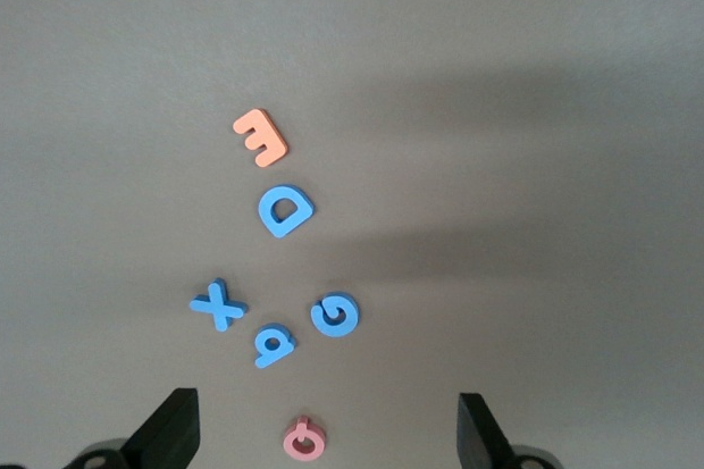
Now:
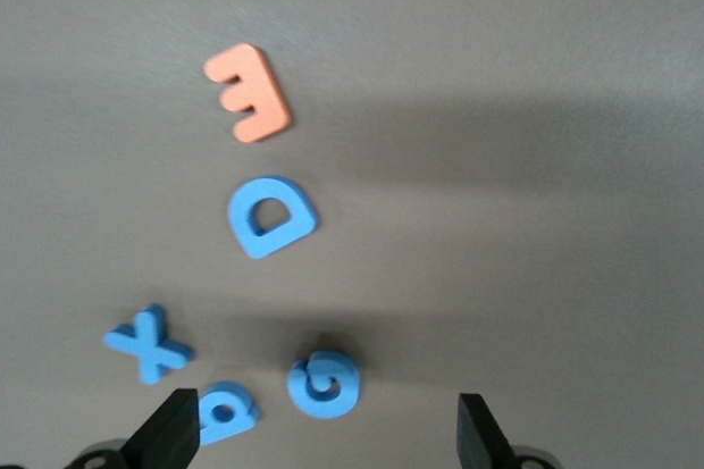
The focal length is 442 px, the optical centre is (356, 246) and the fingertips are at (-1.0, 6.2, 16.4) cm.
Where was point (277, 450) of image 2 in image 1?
[311, 365]
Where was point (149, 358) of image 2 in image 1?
[219, 313]
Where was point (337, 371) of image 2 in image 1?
[342, 303]
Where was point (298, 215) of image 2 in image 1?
[301, 206]
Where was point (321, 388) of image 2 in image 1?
[333, 316]
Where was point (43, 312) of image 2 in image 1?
[148, 294]
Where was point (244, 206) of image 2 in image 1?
[267, 205]
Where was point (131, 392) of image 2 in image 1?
[210, 338]
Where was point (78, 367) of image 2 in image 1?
[174, 328]
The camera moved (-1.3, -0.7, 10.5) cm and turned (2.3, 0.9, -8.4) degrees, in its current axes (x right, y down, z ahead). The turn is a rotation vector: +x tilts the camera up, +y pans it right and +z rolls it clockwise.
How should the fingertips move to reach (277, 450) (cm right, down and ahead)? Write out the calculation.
Match in image 1: (311, 365)
Lens distortion: small
Corrected for the turn = (311, 365) rotated by (-2.3, -0.9, 8.4) degrees = (285, 376)
Shift in y = 376 − 450 = -74 px
Pixels from centre = 376 − 246 = 130 px
Depth = (focal length × move down − pixels from centre × move ahead) / shift = (442 × (-0.7) − 130 × 10.5) / (-74) = (-309.4 − 1365) / (-74) = -1674.4 / (-74) = 22.6 cm
Right of the camera = (x − centre x) × depth / focal length = (277 − 356) × 22.6 / 442 = -4.0 cm
Down from the camera = (y − centre y) × depth / focal length = (450 − 246) × 22.6 / 442 = 10.4 cm
From the fingertips = (right, down, depth) − fingertips = (-4.0, 10.4, 22.6) − (-1.0, 6.2, 16.4) = (-3.0, 4.2, 6.2) cm
Is that point where the fingertips would close? no
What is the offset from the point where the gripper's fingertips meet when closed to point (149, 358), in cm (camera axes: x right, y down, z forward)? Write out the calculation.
Match in image 1: (219, 313)
Lens distortion: small
Corrected for the turn = (219, 313) rotated by (-2.3, -0.9, 8.4) degrees = (201, 310)
Shift in x = 201 − 149 = 52 px
Pixels from centre = 201 − 356 = -155 px
Depth = (focal length × move right − pixels from centre × move ahead) / shift = (442 × (-1.3) − (-155) × 10.5) / 52 = (-574.6 − (-1627.5)) / 52 = 1052.9 / 52 = 20.2 cm
Right of the camera = (x − centre x) × depth / focal length = (149 − 356) × 20.2 / 442 = -9.5 cm
Down from the camera = (y − centre y) × depth / focal length = (358 − 246) × 20.2 / 442 = 5.1 cm
From the fingertips = (right, down, depth) − fingertips = (-9.5, 5.1, 20.2) − (-1.0, 6.2, 16.4) = (-8.5, -1.1, 3.8) cm
Is that point where the fingertips would close? no
